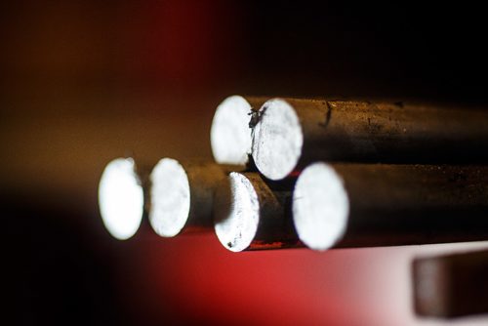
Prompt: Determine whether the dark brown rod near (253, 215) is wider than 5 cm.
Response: No

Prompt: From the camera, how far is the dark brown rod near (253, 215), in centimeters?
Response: About 31.7 cm

